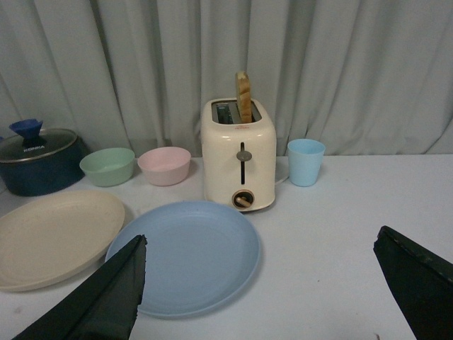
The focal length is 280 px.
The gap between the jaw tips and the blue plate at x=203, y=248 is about 368 mm.
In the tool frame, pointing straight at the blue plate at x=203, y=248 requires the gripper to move down.
